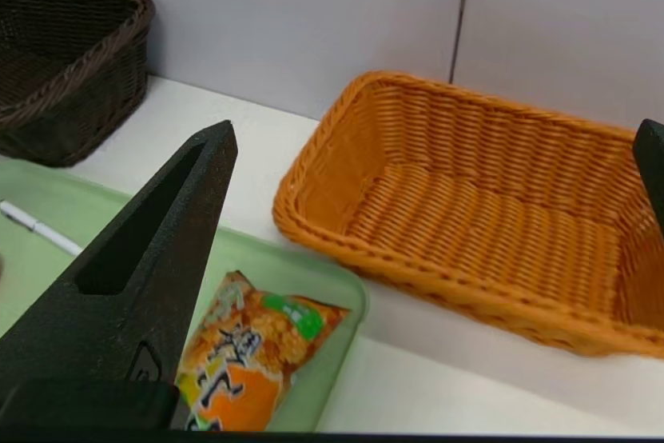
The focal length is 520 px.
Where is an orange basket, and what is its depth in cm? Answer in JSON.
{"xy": [467, 193], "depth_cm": 48.5}
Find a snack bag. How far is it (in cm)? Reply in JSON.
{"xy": [261, 333], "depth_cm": 32.0}
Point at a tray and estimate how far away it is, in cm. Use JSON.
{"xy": [66, 201], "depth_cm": 45.9}
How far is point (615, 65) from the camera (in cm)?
40.7
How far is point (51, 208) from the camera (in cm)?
45.2
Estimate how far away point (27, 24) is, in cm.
57.0
